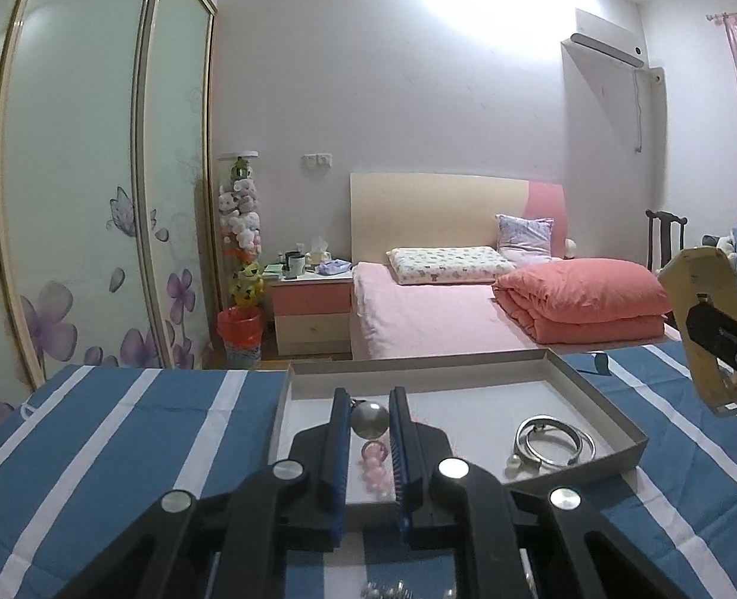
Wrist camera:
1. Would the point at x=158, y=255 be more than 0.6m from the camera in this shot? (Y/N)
Y
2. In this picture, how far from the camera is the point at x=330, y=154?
The camera's distance to the point at x=330, y=154 comes out to 2.08m.
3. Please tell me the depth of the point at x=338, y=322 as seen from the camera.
Seen from the camera, the point at x=338, y=322 lies at a depth of 2.02m.
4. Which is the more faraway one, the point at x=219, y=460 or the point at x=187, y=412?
In this photo, of the point at x=219, y=460 and the point at x=187, y=412, the more distant one is the point at x=187, y=412.
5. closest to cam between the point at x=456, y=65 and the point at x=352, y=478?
Between the point at x=352, y=478 and the point at x=456, y=65, the nearer to the camera turns out to be the point at x=352, y=478.
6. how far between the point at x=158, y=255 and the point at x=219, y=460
distance from the point at x=158, y=255 to the point at x=219, y=460 is roughly 1.42m
